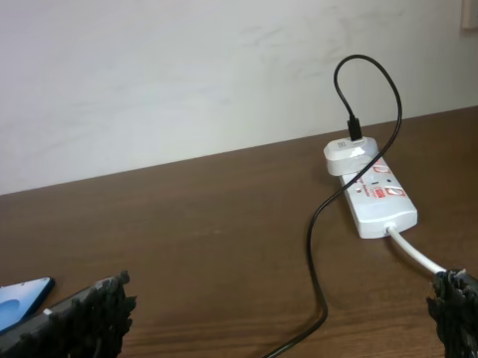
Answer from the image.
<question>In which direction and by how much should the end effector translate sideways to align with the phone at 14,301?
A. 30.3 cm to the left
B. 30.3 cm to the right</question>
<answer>A.</answer>
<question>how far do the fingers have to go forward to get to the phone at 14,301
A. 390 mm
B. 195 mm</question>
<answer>B.</answer>
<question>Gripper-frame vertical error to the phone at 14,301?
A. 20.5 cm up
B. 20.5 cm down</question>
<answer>B.</answer>
